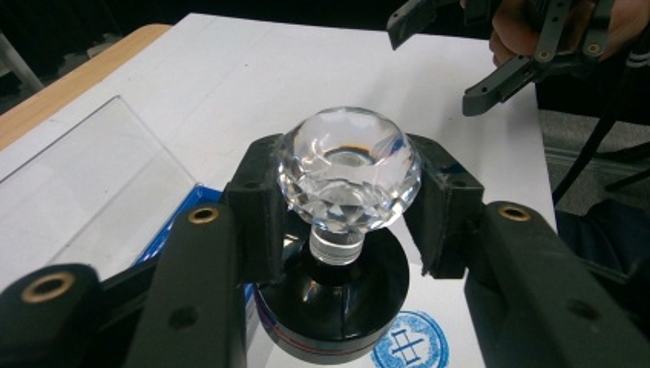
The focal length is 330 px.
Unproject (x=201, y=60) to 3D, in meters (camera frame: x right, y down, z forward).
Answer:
(-0.161, -0.161, 0.429)

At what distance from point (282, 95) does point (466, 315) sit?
27.7cm

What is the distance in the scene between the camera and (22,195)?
0.568 ft

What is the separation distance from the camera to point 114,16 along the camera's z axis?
1.156m

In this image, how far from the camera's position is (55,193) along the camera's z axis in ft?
0.614

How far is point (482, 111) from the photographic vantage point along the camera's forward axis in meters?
0.194

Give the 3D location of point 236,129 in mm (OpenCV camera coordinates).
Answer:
(-89, -55, 332)

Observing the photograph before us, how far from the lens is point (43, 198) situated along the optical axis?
0.182m

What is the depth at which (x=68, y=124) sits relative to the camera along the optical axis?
35.1 centimetres

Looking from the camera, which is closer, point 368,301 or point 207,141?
point 368,301

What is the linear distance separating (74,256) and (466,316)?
0.898 ft

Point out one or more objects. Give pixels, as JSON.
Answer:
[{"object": "stamp", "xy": [350, 180]}]

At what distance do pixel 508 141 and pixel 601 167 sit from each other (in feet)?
3.816

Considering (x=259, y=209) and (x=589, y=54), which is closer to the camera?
(x=259, y=209)

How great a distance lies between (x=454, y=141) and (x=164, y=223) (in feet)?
0.822

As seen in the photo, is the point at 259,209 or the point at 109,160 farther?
the point at 109,160

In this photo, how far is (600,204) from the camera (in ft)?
1.119

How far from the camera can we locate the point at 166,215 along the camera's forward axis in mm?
264
